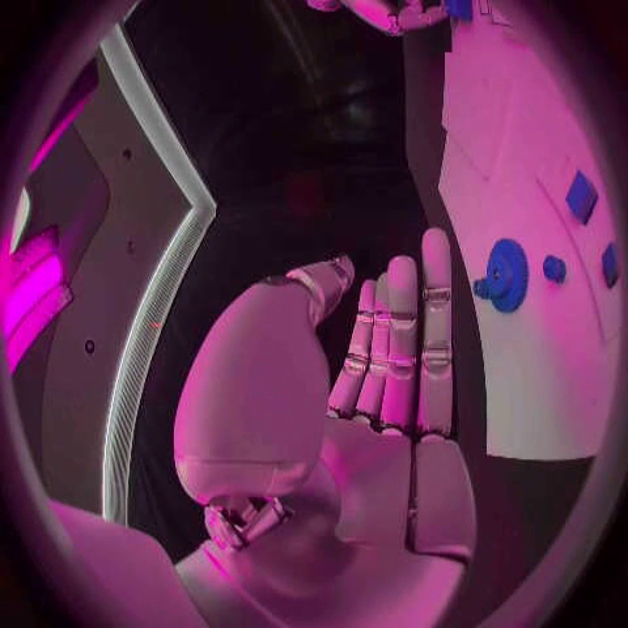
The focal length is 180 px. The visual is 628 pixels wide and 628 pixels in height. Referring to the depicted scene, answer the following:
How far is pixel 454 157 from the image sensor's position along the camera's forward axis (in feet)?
0.61

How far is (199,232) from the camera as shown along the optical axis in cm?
120.5

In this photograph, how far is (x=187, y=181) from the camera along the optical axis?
106.3 centimetres

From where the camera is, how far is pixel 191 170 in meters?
1.07

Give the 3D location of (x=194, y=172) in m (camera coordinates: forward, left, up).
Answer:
(1.085, 1.004, 0.940)

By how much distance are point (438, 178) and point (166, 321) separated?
4.951 ft

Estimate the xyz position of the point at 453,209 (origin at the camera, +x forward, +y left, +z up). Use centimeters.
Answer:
(23.5, -24.2, 14.6)

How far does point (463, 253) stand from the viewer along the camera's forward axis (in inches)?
8.61

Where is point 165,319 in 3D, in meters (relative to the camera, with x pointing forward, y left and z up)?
(0.981, 1.052, -0.035)

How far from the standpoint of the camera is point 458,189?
199 millimetres

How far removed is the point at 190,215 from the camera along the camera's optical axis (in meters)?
1.14

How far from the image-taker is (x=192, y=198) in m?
1.13

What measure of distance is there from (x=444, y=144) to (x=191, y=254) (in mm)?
1525

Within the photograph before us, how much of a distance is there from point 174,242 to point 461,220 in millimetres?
1555

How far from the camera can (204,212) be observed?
1.25 metres
